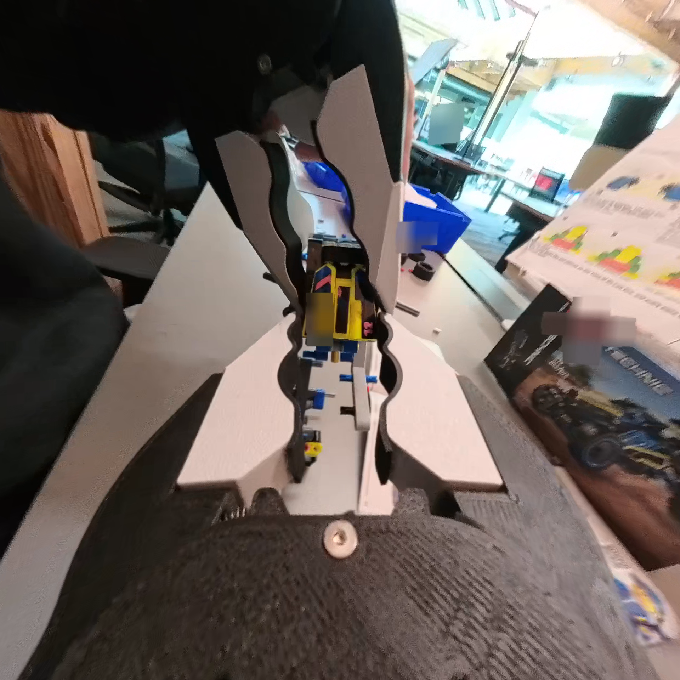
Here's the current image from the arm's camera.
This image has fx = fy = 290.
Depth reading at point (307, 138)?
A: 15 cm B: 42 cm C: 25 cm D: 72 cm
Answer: A
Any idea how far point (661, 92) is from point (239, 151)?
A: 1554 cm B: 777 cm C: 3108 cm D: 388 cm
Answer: B
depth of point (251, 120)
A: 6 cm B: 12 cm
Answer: B
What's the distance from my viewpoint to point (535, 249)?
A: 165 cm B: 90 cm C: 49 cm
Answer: C
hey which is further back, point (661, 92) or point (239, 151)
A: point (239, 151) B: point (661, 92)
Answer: B
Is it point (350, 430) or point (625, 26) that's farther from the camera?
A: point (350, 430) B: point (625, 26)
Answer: B
